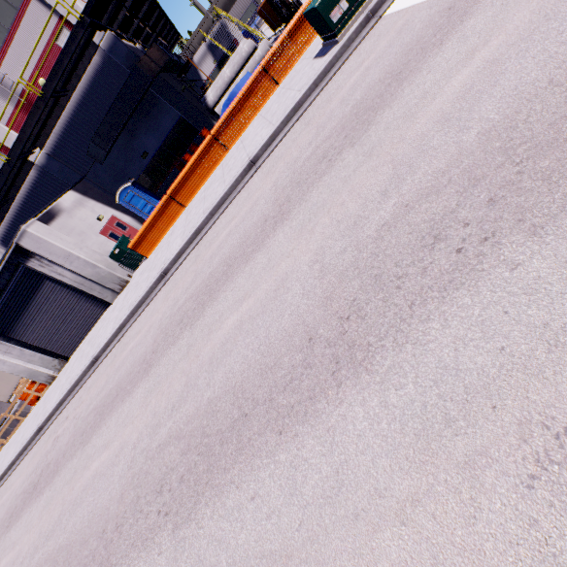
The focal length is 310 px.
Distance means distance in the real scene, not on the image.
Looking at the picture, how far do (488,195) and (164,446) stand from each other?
5690 millimetres

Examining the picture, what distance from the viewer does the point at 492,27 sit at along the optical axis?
410 cm

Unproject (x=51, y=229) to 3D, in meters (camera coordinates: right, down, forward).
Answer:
(-10.83, -2.55, 14.54)

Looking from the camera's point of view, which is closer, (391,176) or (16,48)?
(391,176)

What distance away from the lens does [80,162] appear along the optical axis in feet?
64.3

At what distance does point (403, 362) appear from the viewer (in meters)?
2.72

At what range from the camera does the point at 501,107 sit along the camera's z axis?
3.29m

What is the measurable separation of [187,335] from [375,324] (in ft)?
15.9

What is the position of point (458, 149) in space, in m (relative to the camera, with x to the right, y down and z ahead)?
(1.99, -1.53, 3.47)

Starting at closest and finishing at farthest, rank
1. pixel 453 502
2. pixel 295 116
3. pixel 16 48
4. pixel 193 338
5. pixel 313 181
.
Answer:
pixel 453 502, pixel 313 181, pixel 193 338, pixel 295 116, pixel 16 48

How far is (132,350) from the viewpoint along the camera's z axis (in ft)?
31.9

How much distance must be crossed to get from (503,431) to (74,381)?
50.4 feet

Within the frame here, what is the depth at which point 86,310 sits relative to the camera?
1686 centimetres

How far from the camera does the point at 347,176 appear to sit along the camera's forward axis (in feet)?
16.6

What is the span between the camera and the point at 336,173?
5413 mm

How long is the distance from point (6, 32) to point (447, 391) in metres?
24.9

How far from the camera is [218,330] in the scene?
581cm

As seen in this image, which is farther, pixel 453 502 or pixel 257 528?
pixel 257 528

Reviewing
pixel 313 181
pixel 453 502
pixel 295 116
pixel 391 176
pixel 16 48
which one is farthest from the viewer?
pixel 16 48

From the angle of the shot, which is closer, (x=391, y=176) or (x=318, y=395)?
(x=318, y=395)

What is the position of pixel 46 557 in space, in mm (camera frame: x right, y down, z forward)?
(-4870, 5617, 6600)

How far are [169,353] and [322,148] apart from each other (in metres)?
5.66

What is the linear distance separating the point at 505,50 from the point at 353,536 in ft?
17.6
